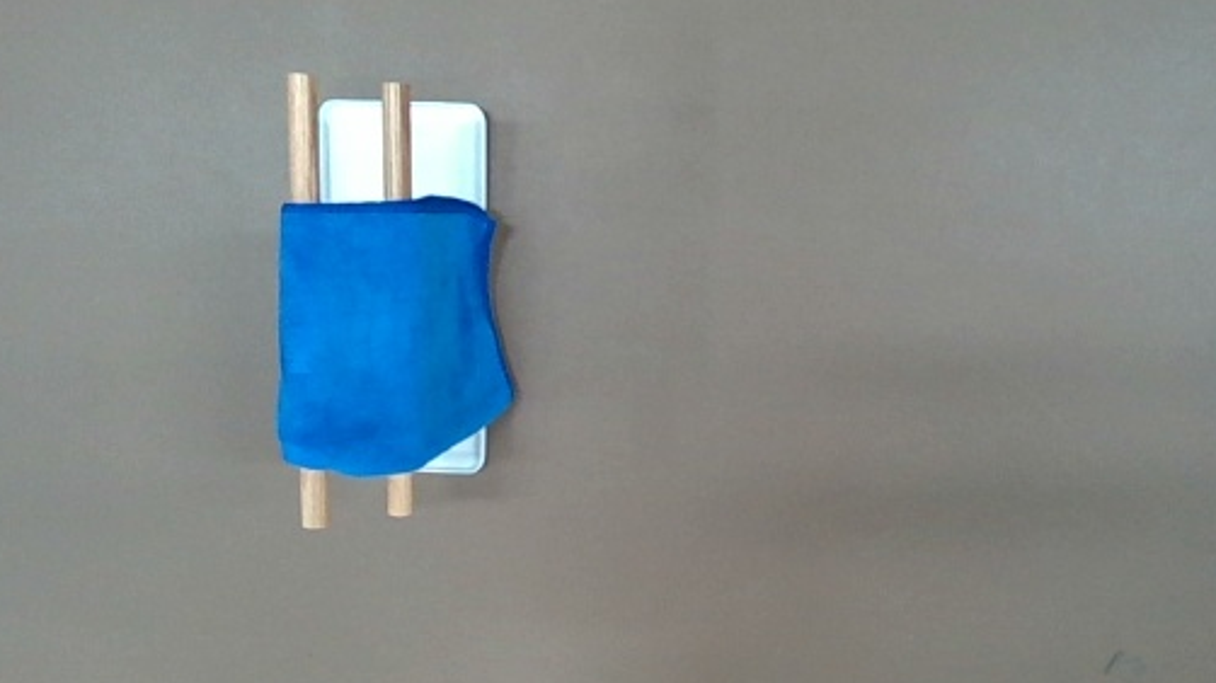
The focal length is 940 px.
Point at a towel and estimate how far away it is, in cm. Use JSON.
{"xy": [391, 347], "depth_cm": 51.4}
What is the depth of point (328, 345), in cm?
49.8
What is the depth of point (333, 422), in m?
0.505
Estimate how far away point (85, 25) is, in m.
0.593
